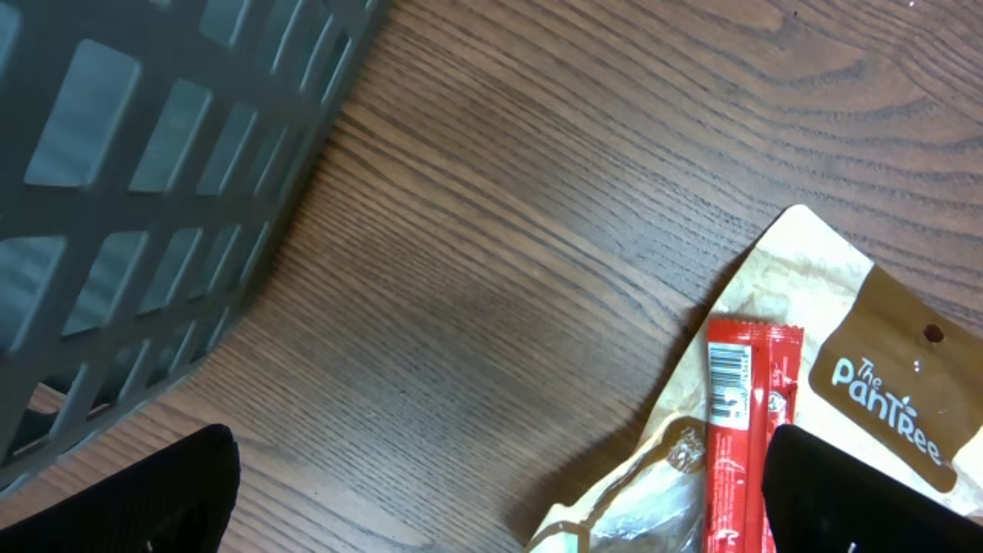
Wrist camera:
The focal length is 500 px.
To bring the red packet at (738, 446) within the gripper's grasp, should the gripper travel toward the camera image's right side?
yes
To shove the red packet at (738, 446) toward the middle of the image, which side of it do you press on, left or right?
right
